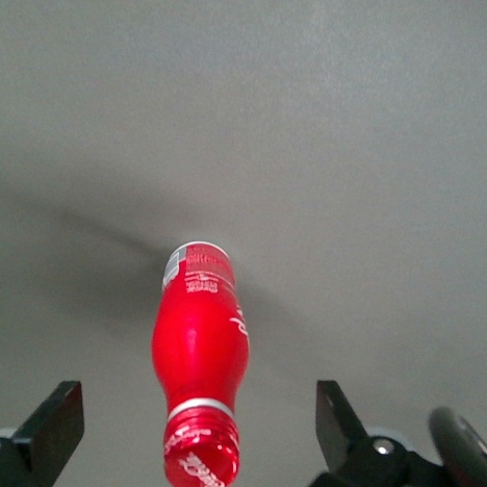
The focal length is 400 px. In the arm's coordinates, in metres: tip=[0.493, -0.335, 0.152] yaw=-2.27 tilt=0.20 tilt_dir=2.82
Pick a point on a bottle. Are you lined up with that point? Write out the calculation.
Bottle: pixel (200, 333)
Spot straight below the gripper: (195, 387)
Offset right in the image ≈ 0.003 m
Offset up in the image ≈ 0.008 m
Image right, in the arm's axes = (cos(yaw), sin(yaw)) = (cos(-2.27), sin(-2.27)) = (-0.644, -0.765)
Image up, in the arm's axes = (-sin(yaw), cos(yaw)) = (0.765, -0.644)
Move = offset right × image right + offset up × image up = 0.003 × (-0.644, -0.765) + 0.008 × (0.765, -0.644) = (0.004, -0.007) m
Goal = tip + move = (0.493, -0.335) + (0.004, -0.007) = (0.497, -0.342) m
Length of the move = √(0.004² + (-0.007)²) = 0.008 m
Lined up (within 0.02 m)? 0.008 < 0.02, so yes
